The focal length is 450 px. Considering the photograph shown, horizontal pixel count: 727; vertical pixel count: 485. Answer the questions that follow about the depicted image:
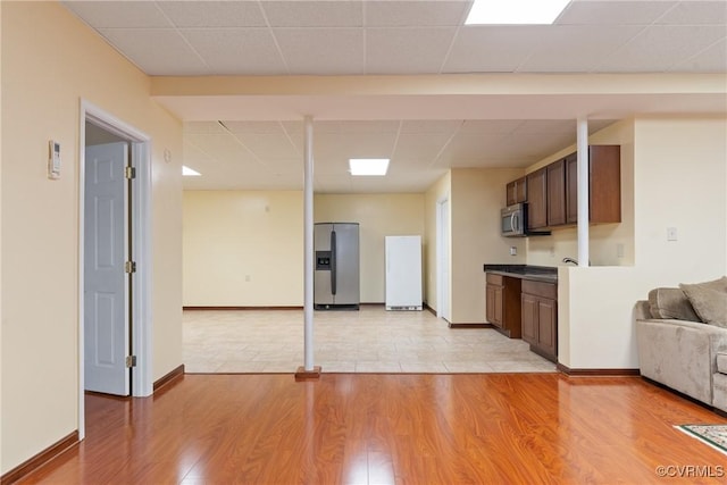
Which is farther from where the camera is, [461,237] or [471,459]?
[461,237]

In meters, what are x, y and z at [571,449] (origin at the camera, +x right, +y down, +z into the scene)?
(1.17, 1.16, 2.54)

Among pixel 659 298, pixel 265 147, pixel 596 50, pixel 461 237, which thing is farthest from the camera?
pixel 461 237

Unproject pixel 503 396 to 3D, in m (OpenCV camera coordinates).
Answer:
(1.08, 1.19, 3.50)

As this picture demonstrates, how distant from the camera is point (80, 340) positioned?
8.82ft

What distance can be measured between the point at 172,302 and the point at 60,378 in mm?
1492

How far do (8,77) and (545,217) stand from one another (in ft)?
16.4

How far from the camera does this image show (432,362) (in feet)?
15.1

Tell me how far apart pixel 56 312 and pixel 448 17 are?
2755 mm

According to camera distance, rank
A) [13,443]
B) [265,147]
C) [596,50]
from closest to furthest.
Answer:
[13,443]
[596,50]
[265,147]

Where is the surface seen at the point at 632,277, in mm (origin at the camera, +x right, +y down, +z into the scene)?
(2378, 312, 4016)

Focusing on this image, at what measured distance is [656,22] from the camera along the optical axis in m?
2.71

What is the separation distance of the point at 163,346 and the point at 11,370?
1.69m

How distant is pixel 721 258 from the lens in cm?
395

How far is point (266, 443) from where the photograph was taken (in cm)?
264

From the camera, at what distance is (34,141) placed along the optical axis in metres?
2.29

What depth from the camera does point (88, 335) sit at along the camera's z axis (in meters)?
3.54

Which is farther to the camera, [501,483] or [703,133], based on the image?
[703,133]

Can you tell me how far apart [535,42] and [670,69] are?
4.24ft

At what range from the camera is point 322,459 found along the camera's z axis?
2.43m

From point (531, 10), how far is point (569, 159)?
2.44 meters

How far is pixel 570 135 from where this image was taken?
196 inches

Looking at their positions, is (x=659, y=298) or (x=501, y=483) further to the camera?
(x=659, y=298)
